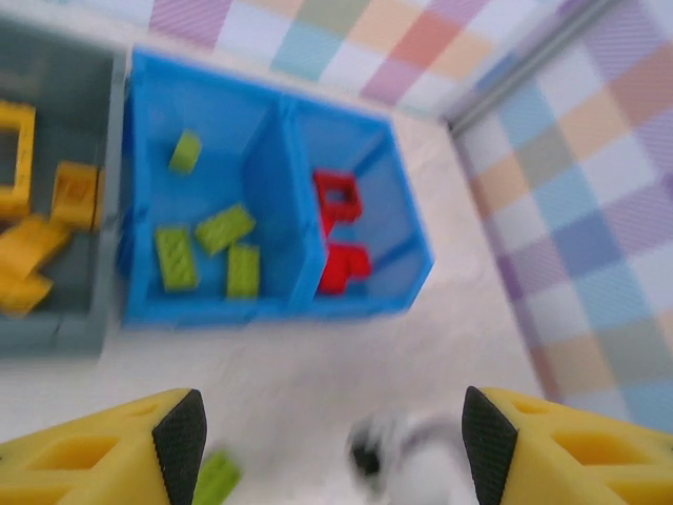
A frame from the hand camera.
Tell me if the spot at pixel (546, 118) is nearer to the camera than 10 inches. No
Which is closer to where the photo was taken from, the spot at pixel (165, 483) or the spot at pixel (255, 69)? The spot at pixel (165, 483)
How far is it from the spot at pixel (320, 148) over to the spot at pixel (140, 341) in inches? 12.3 inches
